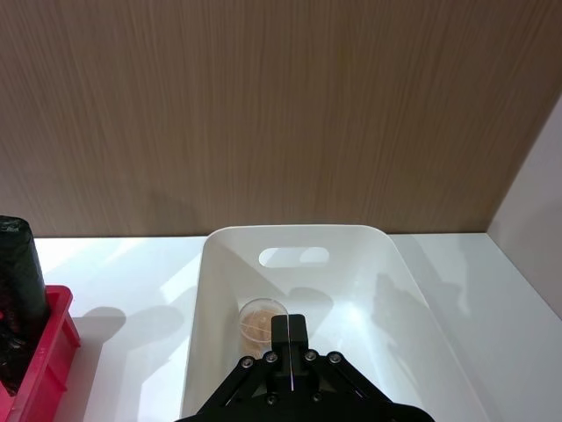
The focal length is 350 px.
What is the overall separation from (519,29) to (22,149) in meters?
0.56

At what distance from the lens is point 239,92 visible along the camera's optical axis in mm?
379

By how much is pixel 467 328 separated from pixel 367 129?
0.26 m

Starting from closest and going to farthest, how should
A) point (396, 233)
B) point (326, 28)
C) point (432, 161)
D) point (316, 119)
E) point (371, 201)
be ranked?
point (326, 28) → point (316, 119) → point (432, 161) → point (371, 201) → point (396, 233)

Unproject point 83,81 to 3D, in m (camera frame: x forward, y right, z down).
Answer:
(0.363, -0.207, -0.138)

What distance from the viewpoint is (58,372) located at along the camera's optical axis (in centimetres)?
31.9

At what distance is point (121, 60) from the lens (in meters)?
0.35

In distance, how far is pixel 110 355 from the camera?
14.18 inches

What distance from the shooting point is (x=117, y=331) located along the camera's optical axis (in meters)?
0.38

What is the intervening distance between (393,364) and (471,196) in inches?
11.20

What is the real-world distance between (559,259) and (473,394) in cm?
29.3

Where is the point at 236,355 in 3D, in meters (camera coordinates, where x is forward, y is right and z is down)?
(0.334, -0.041, 0.140)

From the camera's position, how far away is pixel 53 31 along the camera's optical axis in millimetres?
334

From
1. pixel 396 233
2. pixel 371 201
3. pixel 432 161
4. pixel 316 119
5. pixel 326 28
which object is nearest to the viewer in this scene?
pixel 326 28

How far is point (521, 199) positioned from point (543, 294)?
124 mm

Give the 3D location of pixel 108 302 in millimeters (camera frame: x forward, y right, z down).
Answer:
(413, -205, 110)

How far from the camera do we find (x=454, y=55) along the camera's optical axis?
1.182 ft

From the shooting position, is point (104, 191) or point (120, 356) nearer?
point (120, 356)

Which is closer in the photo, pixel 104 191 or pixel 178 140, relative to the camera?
pixel 178 140

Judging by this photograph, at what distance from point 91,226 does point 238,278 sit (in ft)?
0.82

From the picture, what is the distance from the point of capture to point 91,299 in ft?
1.37

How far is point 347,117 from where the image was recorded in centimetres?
40.1

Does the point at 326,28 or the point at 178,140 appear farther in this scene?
the point at 178,140
